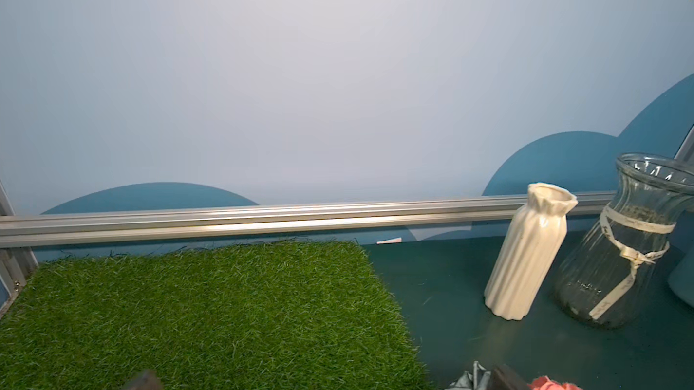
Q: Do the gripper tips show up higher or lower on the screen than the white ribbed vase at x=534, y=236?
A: lower
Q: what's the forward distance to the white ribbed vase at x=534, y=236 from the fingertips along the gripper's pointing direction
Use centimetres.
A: 26.2
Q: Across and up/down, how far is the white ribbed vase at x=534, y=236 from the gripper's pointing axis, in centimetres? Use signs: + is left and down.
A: (-25.4, 13.7)
